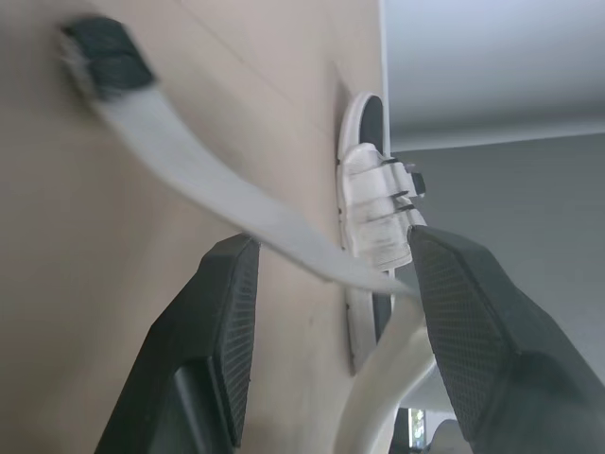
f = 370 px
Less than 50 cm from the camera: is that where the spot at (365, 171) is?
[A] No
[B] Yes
B
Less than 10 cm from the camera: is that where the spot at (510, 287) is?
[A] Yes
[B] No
A
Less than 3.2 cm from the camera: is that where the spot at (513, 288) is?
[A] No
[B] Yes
A
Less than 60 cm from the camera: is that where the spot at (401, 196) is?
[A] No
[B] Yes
B
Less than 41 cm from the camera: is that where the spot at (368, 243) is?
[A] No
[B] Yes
B
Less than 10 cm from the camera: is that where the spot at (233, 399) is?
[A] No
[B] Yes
B
